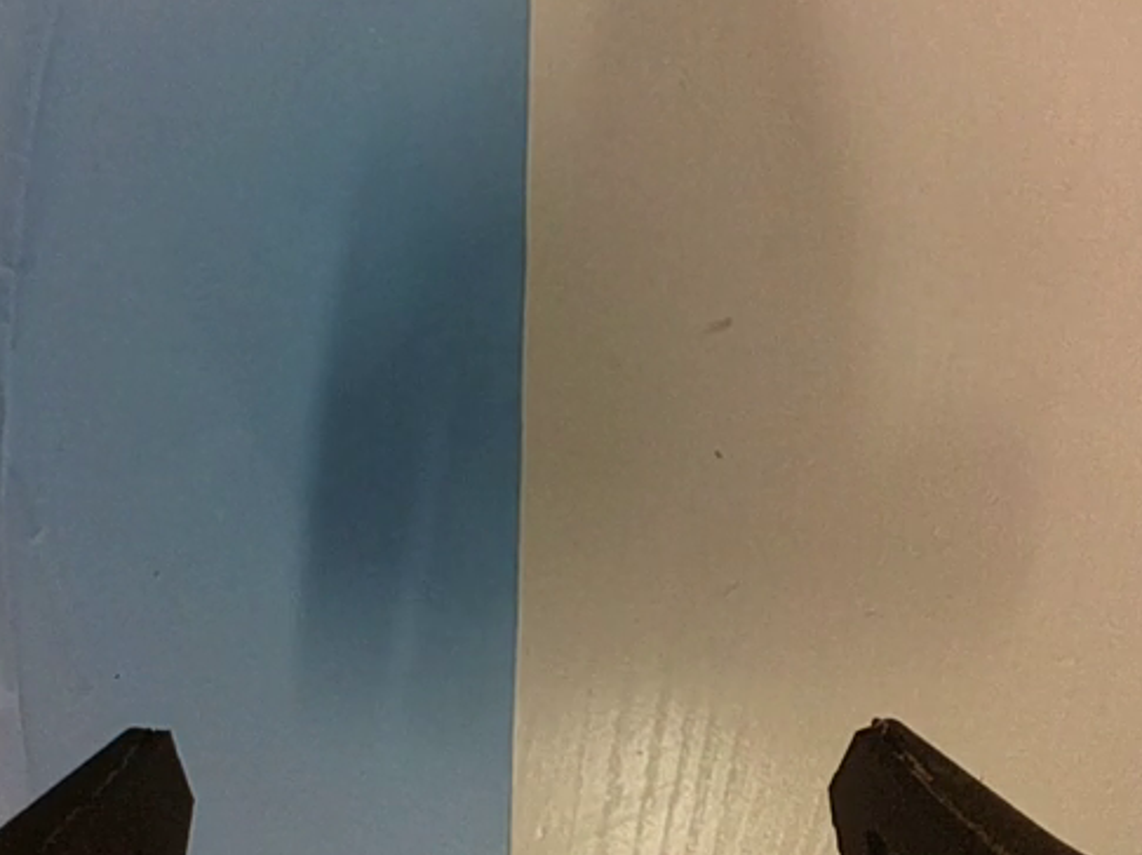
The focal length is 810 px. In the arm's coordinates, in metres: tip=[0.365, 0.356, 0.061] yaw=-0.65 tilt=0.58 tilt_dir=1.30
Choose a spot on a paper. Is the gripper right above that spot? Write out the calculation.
Paper: at (198, 327)
Spot straight below the gripper: (596, 653)
Offset right in the picture ≈ -0.091 m
Offset up in the picture ≈ 0.069 m
Picture right, in the arm's axes = (cos(yaw), sin(yaw)) = (cos(-0.65), sin(-0.65)) = (0.796, -0.605)
Picture up, in the arm's axes = (-sin(yaw), cos(yaw)) = (0.605, 0.796)
Move = offset right × picture right + offset up × picture up = -0.091 × (0.796, -0.605) + 0.069 × (0.605, 0.796) = (-0.031, 0.110) m
New position = tip + move = (0.365, 0.356) + (-0.031, 0.110) = (0.334, 0.466) m
Distance to move = √((-0.031)² + 0.110²) = 0.114 m
Lined up (within 0.02 m)? 0.114 ≥ 0.02, so no
